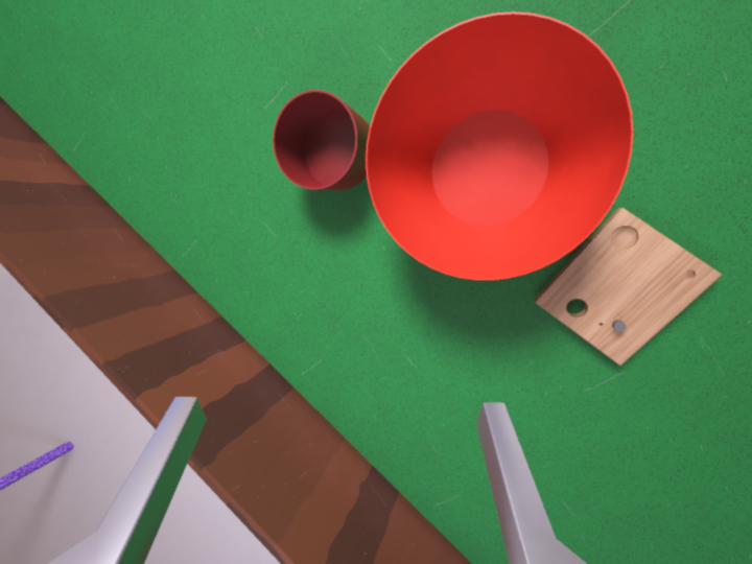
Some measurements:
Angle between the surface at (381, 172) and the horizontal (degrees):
77 deg
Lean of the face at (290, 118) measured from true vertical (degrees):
2 deg
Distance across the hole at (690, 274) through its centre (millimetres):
10 millimetres
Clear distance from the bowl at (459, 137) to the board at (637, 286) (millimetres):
58 millimetres
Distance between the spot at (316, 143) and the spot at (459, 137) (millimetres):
193 millimetres
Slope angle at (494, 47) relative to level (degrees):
74 deg
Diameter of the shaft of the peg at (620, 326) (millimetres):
12 millimetres
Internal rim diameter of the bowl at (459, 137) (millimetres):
228 millimetres
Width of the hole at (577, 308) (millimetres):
23 millimetres
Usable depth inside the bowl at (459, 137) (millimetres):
120 millimetres
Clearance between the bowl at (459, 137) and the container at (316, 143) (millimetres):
36 millimetres
